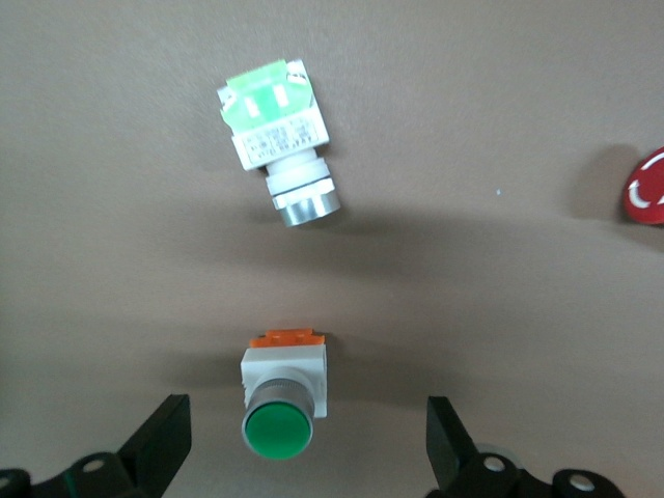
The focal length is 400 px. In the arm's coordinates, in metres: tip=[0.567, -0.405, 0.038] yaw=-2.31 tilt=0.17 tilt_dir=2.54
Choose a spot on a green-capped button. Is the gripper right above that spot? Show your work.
Green-capped button: at (280, 400)
Where the gripper would land: (310, 405)
Error right in the picture ≈ -0.011 m
Error up in the picture ≈ 0.008 m
Picture right, in the arm's axes = (cos(yaw), sin(yaw)) = (cos(-2.31), sin(-2.31)) = (-0.674, -0.739)
Picture up, in the arm's axes = (-sin(yaw), cos(yaw)) = (0.739, -0.674)
Move = error right × picture right + error up × picture up = -0.011 × (-0.674, -0.739) + 0.008 × (0.739, -0.674) = (0.013, 0.003) m
New position = tip + move = (0.567, -0.405) + (0.013, 0.003) = (0.580, -0.402) m
Length of the move = √(0.013² + 0.003²) = 0.013 m
Lined up (within 0.02 m)? 0.013 < 0.02, so yes
